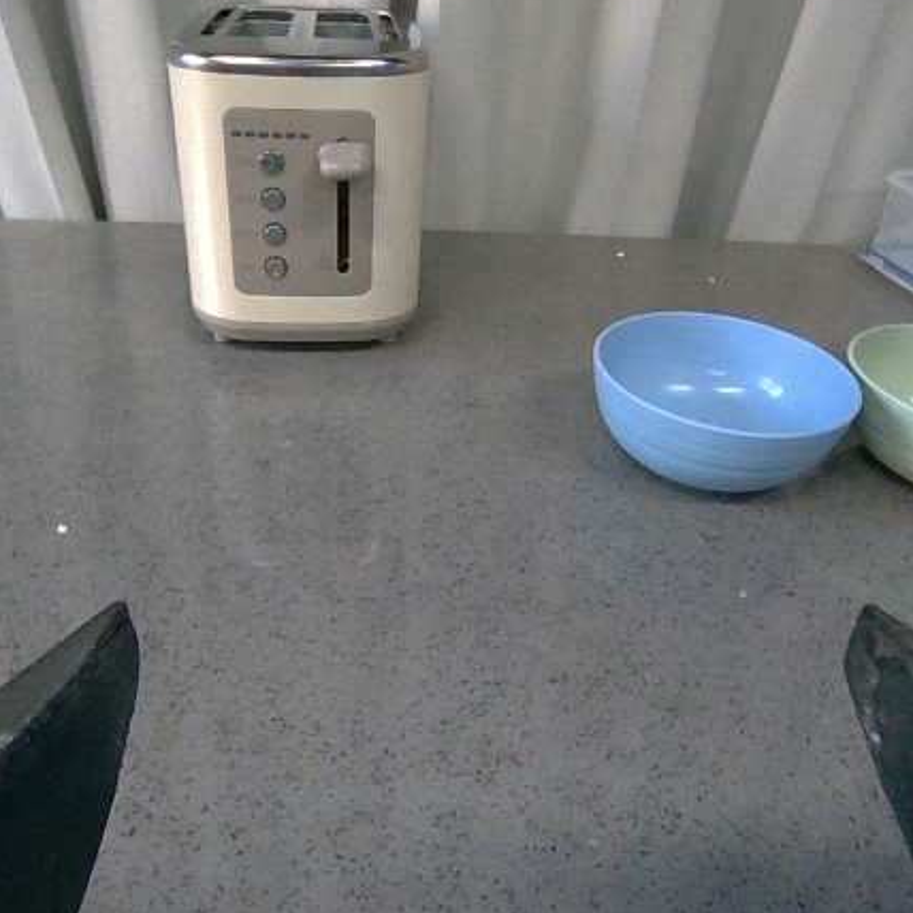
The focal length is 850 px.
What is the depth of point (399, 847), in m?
0.268
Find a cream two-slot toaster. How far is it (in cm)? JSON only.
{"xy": [299, 101], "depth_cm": 46.2}
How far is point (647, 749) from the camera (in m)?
0.304
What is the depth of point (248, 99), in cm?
46.1
